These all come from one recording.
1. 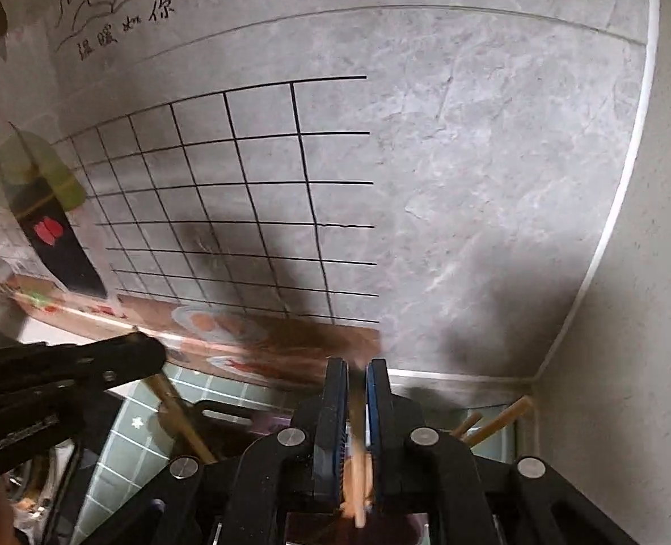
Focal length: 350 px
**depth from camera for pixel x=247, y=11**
13.5cm

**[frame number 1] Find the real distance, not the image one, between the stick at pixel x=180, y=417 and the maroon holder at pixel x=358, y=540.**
15.4cm

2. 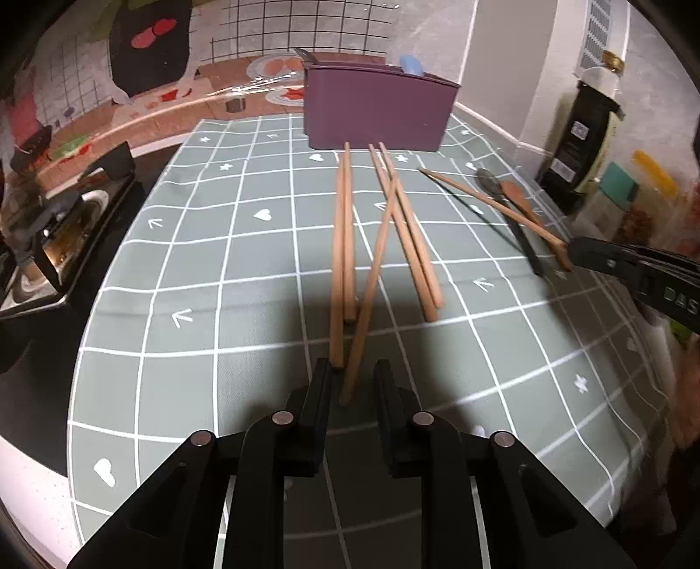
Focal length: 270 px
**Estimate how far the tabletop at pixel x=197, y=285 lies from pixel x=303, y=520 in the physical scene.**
14.7cm

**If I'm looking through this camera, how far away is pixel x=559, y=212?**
23.9cm

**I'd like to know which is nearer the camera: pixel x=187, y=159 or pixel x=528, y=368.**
Pixel x=528, y=368

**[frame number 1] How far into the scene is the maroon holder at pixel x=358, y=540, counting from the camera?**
17.3cm

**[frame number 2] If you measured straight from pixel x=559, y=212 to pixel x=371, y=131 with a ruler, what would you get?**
24.7cm

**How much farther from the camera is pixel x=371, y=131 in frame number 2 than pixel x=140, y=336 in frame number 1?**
11.0cm

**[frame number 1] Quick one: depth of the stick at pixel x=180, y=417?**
22.8cm

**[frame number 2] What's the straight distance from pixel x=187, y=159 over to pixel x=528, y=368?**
38.8cm

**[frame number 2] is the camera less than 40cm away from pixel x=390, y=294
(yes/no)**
Yes

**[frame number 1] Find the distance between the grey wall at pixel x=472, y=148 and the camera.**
16.0cm

